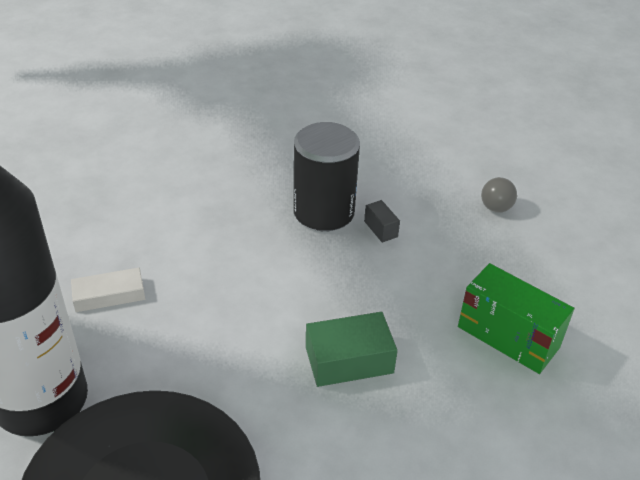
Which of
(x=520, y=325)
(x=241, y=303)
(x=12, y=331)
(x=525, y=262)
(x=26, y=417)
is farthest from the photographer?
(x=525, y=262)

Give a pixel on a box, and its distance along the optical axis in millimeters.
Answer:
(514, 317), 774 millimeters

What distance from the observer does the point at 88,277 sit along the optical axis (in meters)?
0.849

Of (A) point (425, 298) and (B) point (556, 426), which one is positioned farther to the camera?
(A) point (425, 298)

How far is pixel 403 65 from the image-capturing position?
1.220 meters

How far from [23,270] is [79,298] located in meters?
0.226

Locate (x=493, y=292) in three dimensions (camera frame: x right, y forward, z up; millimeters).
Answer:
(172, 789, -52)

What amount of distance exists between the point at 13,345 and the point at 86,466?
0.134 meters

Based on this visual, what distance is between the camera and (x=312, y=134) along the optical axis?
89.4 cm

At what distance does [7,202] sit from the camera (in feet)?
1.899

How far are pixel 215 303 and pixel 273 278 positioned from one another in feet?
0.235

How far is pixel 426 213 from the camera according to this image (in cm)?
96.9

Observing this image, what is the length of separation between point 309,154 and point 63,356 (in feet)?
1.106

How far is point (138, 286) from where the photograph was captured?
0.841m

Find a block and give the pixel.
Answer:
[107,289]

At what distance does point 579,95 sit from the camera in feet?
3.848

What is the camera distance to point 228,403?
2.489 feet

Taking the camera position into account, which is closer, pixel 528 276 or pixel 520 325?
pixel 520 325

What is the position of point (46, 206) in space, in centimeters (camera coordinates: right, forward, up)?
(-32.9, 95.8, 4.0)
